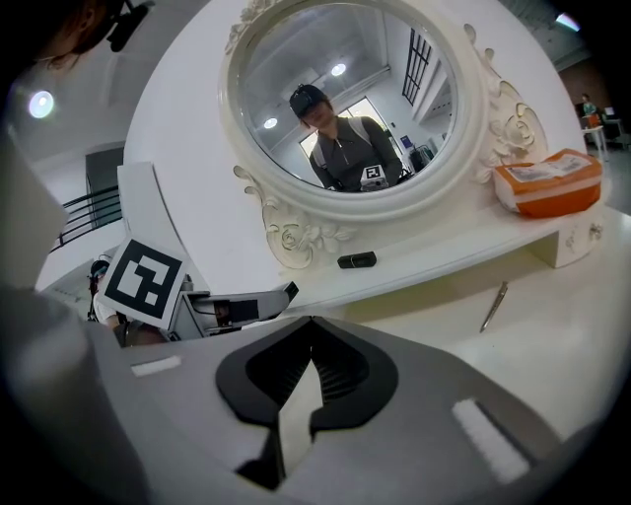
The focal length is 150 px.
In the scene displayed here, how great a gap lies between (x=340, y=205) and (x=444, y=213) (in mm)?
187

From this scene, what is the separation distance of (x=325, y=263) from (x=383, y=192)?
19.5cm

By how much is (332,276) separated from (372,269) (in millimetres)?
82

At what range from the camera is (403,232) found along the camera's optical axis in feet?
0.824

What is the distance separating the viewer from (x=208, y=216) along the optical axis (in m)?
0.515

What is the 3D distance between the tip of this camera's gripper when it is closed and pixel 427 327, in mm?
193

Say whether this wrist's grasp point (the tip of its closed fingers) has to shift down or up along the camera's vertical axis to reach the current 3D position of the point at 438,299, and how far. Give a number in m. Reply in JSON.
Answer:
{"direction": "down", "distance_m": 0.032}

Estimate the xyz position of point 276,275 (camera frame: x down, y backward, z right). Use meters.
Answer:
(0.089, -0.465, -0.122)

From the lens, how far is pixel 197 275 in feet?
2.497

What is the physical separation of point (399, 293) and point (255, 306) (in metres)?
0.259

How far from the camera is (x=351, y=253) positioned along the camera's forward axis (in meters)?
0.311

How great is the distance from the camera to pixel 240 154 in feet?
0.978

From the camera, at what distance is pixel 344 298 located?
7.96 inches

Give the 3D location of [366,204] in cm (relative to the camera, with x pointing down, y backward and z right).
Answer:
(-7.4, -24.3, 8.8)

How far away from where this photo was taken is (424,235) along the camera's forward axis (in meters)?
0.230

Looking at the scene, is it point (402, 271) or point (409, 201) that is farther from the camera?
point (409, 201)

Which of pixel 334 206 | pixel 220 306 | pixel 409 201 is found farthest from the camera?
pixel 334 206

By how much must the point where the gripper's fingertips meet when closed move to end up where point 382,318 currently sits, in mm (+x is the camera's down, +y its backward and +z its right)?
(72, -131, 127)

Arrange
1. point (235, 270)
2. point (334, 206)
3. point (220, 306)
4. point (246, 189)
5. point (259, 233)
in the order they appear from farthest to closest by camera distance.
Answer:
point (235, 270) → point (259, 233) → point (246, 189) → point (334, 206) → point (220, 306)

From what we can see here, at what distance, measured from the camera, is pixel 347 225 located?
28.7 cm

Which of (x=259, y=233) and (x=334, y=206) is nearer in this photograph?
(x=334, y=206)

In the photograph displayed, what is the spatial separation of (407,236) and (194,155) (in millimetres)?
725

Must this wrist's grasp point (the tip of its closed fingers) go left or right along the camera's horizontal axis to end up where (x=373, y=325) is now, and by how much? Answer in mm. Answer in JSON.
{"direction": "right", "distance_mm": 109}

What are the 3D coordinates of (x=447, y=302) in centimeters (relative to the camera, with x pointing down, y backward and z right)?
(8.6, -18.1, 20.9)

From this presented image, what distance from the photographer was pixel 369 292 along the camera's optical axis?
0.187 metres

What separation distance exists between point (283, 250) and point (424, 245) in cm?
30.2

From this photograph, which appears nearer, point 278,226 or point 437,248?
point 437,248
